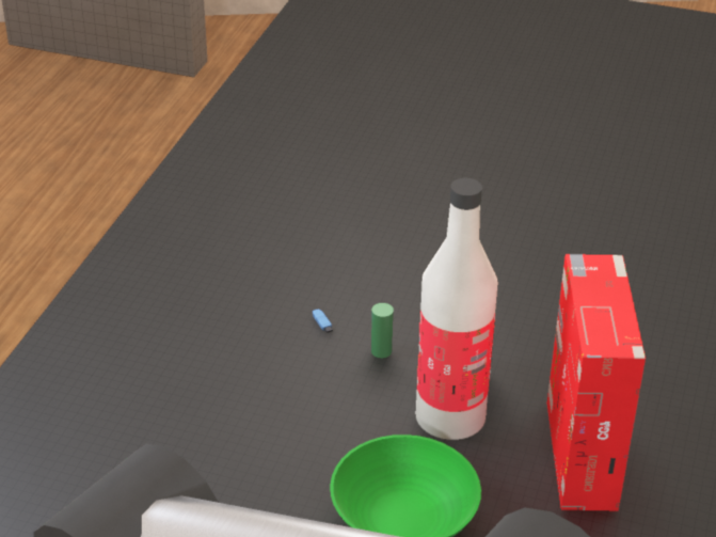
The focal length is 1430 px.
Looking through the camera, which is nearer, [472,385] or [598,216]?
[472,385]

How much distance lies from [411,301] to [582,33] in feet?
2.403

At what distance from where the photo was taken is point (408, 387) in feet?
5.225

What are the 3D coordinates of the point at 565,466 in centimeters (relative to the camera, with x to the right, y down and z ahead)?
(20.7, 19.7, 142.7)

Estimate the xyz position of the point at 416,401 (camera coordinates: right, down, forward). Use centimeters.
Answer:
(6.3, 14.4, 154.2)

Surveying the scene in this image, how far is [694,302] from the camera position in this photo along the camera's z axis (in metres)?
1.717

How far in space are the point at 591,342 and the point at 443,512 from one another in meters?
0.242

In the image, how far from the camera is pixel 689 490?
1.473 metres

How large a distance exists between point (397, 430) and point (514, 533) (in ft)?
2.314

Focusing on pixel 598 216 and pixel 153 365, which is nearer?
pixel 153 365

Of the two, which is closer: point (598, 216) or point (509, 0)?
point (598, 216)

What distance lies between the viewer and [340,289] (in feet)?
5.672

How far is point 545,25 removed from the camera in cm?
226.9

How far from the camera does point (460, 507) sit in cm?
142.7

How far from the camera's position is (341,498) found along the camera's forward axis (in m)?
1.423

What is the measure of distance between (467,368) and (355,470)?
15.5cm

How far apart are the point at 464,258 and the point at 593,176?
580 millimetres

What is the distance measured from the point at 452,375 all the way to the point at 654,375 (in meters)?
0.276

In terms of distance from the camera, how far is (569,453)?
1400 millimetres

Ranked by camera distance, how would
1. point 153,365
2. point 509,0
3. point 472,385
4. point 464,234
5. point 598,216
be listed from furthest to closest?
point 509,0 > point 598,216 > point 153,365 > point 472,385 > point 464,234

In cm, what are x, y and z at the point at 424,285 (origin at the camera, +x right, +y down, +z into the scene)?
(6.7, 1.7, 143.6)

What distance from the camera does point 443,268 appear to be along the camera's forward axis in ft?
4.635

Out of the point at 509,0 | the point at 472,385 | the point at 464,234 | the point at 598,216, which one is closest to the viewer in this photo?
the point at 464,234
